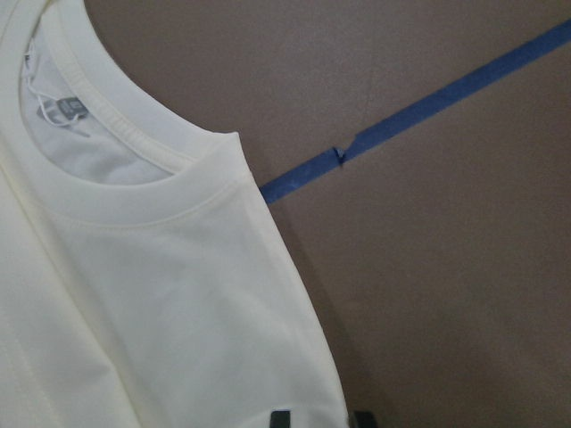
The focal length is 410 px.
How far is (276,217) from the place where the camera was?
19.1 centimetres

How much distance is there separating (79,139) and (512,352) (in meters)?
0.229

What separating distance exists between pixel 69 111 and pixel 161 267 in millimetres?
112

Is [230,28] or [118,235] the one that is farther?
[230,28]

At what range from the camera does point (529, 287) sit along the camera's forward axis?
0.537ft

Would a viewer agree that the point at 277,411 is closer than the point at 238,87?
Yes

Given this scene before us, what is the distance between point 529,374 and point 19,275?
229mm

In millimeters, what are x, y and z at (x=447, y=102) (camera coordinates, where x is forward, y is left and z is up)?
(194, -76, 52)

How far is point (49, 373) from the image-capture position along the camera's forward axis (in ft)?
0.610

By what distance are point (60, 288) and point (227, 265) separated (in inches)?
3.24

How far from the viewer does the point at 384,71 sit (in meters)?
0.205

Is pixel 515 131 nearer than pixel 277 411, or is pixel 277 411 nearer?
pixel 277 411

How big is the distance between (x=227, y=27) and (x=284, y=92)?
0.185 ft

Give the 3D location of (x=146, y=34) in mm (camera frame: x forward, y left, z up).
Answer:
(240, 81, 104)

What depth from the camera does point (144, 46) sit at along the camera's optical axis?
23.7 cm

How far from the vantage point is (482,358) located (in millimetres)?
159

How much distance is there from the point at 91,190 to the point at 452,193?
0.574ft

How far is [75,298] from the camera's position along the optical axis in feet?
0.635

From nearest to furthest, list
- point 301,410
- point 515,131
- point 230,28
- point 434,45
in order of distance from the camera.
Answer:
point 301,410 → point 515,131 → point 434,45 → point 230,28

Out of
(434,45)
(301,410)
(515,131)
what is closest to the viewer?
(301,410)

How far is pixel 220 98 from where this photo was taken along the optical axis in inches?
8.55

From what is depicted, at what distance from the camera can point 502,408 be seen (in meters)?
0.153

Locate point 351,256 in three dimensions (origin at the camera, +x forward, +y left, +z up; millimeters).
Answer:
(179, -28, -19)
